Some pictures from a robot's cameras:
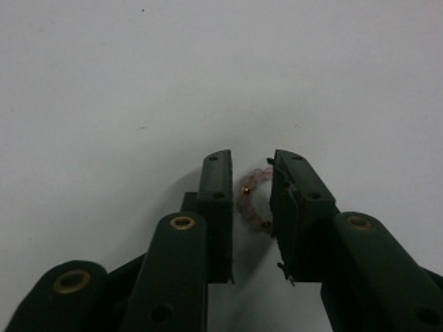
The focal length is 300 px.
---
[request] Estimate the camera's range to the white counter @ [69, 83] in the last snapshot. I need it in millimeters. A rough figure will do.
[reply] 129 millimetres
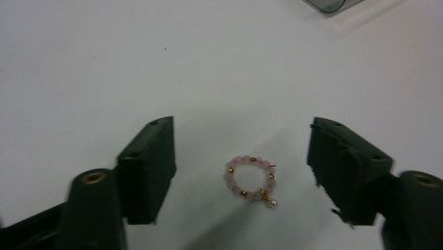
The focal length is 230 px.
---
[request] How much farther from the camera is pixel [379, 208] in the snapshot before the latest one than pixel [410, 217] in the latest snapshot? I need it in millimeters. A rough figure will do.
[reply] 56 millimetres
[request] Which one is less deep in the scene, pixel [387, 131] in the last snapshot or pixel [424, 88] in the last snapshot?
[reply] Pixel [387, 131] in the last snapshot
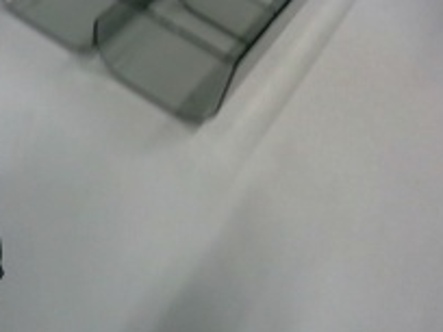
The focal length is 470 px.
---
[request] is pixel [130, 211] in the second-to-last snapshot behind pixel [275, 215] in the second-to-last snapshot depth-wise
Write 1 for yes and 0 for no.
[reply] 0
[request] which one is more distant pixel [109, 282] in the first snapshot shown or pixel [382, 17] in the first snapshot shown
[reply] Pixel [382, 17] in the first snapshot shown
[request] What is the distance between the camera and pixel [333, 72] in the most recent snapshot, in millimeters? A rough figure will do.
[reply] 241 millimetres
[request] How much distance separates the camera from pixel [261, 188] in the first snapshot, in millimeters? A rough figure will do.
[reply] 111 millimetres
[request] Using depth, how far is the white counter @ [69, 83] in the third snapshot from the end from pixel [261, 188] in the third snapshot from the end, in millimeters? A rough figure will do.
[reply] 93 millimetres
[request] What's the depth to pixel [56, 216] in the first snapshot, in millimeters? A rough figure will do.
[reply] 106 millimetres
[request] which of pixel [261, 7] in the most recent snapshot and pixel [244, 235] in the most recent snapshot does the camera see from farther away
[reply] Pixel [261, 7] in the most recent snapshot
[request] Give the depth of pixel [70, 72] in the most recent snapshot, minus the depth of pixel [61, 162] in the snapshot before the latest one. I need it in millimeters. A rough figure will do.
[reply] 79 millimetres
